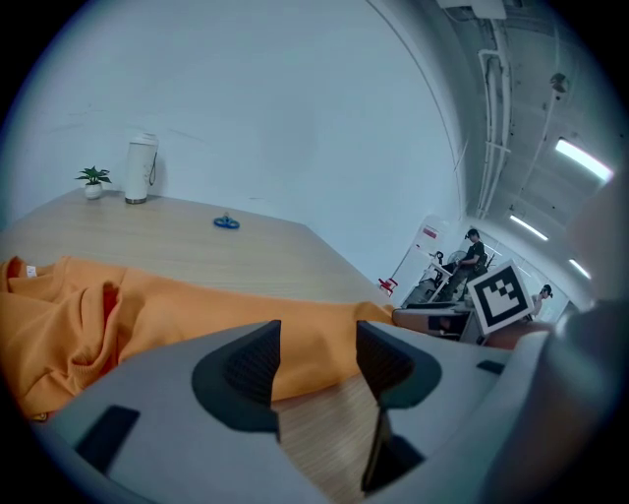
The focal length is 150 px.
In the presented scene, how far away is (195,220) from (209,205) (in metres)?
0.161

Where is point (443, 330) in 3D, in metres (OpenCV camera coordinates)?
(0.163, 0.103, 0.144)

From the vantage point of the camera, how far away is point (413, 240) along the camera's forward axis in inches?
66.01

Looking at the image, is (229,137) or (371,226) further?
(371,226)

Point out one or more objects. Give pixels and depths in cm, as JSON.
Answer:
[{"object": "sleeve", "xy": [196, 316], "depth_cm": 12.5}]

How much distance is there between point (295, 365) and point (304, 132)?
0.699 m

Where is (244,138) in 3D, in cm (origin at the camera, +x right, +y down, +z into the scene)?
(-25.2, -38.9, 41.1)

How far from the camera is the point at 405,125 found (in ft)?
2.340

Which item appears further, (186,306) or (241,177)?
(241,177)

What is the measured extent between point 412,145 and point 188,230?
133.7cm

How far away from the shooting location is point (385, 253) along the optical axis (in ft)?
4.549

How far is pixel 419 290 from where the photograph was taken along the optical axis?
3009 mm

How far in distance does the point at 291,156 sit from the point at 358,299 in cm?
56.6

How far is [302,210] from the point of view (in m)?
0.685

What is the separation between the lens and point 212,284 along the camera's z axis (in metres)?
0.191

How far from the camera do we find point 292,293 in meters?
0.253

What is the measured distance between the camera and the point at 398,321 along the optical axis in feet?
0.625

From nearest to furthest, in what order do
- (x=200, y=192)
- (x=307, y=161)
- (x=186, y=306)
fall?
1. (x=186, y=306)
2. (x=200, y=192)
3. (x=307, y=161)
